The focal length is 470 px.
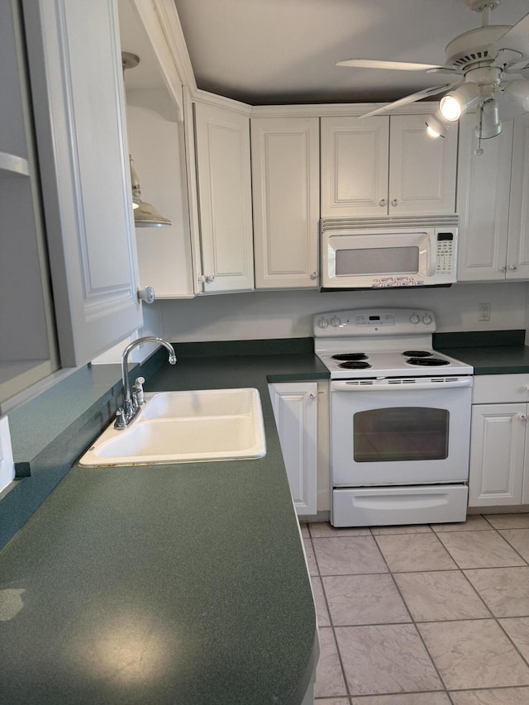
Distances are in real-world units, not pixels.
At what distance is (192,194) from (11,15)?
182cm

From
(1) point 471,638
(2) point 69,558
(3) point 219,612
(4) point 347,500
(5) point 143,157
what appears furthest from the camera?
(4) point 347,500

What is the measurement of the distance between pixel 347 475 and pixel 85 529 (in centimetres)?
183

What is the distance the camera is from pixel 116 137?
96 cm

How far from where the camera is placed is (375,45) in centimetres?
208

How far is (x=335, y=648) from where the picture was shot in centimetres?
185

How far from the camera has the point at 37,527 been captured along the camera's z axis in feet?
3.49

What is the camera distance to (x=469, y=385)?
2572mm

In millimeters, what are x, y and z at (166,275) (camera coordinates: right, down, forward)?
(-489, -384, 2357)

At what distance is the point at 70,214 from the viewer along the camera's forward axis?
667mm

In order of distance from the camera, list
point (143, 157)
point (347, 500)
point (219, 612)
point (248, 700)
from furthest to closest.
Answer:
point (347, 500) → point (143, 157) → point (219, 612) → point (248, 700)

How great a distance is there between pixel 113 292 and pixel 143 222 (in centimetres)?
75

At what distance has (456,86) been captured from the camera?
1697 mm

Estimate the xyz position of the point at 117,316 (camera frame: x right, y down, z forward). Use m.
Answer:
(-0.28, -0.07, 0.90)

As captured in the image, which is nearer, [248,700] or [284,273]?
[248,700]

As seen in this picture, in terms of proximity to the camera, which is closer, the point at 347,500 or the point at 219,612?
the point at 219,612

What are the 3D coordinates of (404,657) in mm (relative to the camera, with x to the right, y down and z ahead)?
(532, 1159, 1795)

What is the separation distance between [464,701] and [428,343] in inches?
79.2

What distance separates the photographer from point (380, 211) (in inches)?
107

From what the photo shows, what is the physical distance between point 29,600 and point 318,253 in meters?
2.31

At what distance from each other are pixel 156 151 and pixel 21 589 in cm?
198

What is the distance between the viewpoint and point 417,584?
2.20 m
